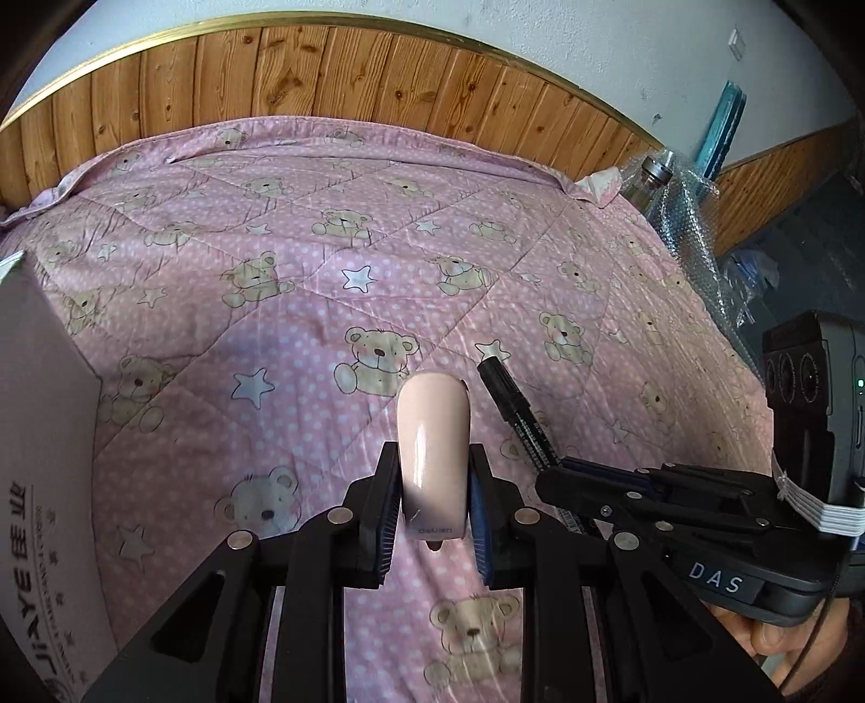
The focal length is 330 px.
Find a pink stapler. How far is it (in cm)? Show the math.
Position in the image: (433, 460)
Edges: (399, 457), (468, 457)
Size in the image = 468 - 399 = 69 px
True size ~ 2.2 cm
Depth = focal length * true size / size in the image = 330 * 2.2 / 69 = 10.5 cm
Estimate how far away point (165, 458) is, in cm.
14.2
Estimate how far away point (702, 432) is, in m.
0.287
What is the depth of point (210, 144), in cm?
30.7
